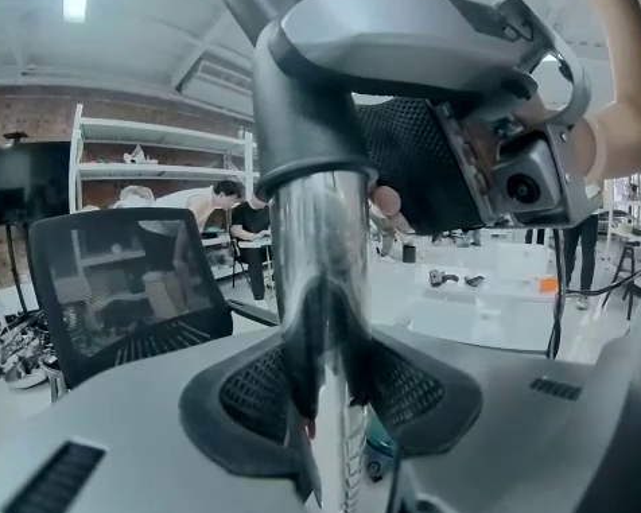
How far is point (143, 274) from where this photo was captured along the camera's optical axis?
0.484 meters

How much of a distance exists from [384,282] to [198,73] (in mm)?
3609

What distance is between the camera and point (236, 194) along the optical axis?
171.0 cm

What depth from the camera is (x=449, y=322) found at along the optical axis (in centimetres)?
133.4

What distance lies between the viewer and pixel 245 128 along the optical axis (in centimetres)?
314.0

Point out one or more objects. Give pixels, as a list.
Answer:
- shiny wand (322, 275)

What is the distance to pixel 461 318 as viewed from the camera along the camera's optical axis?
129.8 centimetres

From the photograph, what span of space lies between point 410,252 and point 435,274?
240.8 cm

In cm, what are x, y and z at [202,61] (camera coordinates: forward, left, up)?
(159.6, 145.1, 226.4)

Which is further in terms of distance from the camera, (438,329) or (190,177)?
(190,177)

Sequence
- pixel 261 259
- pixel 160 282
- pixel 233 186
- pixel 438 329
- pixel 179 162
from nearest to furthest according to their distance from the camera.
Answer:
pixel 160 282 → pixel 438 329 → pixel 233 186 → pixel 261 259 → pixel 179 162

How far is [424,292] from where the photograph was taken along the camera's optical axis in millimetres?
1433

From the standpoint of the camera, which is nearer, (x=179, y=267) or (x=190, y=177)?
(x=179, y=267)

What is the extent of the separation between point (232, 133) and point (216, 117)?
1.261ft

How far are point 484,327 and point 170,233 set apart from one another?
6.226ft

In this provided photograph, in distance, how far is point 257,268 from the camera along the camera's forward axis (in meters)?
1.999

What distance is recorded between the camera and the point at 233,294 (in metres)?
2.417

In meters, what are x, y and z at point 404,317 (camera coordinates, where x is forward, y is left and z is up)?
(1.765, -0.752, -0.562)
